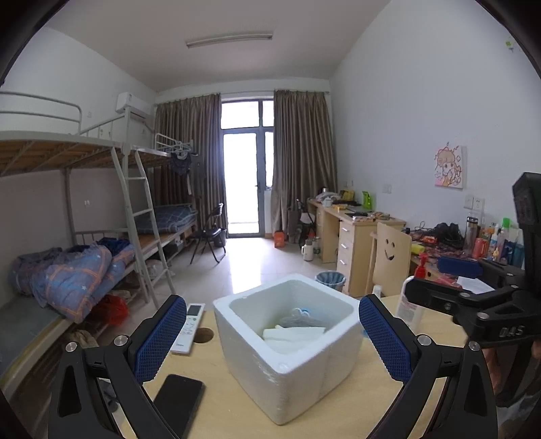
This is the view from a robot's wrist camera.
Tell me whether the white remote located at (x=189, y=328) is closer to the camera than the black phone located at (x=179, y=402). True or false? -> False
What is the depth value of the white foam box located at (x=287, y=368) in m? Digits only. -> 0.18
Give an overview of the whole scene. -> The room has white walls, a metal-framed bunk bed with a ladder on the left, and cluttered desks on the right. At the far end, dark curtains hang on either side of a tall, bright glass door. In the foreground, an open white box sits on a light wooden table between black gripper parts.
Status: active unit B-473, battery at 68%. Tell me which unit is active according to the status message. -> B-473
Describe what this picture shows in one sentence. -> A dorm-style room with bunk beds along the left wall, desks on the right, and a table in front holding an open white box and a few small items.
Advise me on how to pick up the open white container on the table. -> Lift it gently from both sides, keeping it upright.
